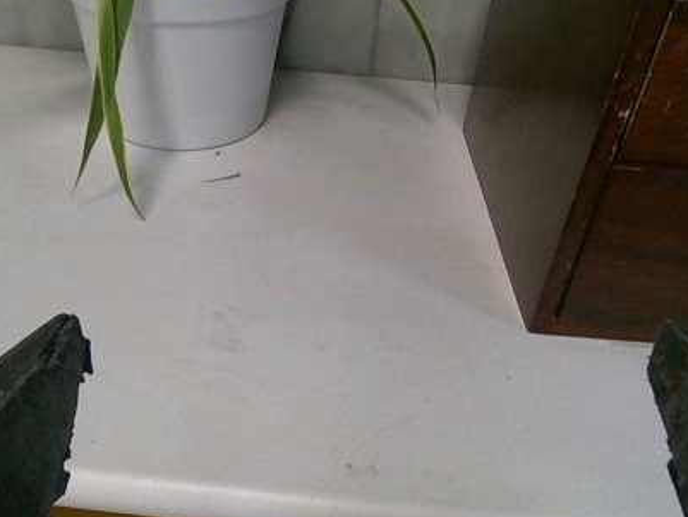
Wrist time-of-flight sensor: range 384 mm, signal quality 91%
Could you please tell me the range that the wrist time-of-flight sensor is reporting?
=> 384 mm
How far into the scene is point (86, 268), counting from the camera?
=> 41.0 cm
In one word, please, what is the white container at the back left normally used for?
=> Planting
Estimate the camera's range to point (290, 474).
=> 31.0 cm
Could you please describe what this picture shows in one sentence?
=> A robot gripper's two dark, worn fingers are open above a white surface, with a potted plant with long green leaves at the back left and a dark brown wooden piece of furniture or box on the right.
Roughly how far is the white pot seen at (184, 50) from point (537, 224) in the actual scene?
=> 26.6 cm
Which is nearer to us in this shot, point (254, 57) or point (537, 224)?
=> point (537, 224)
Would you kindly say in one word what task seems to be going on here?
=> Unclear
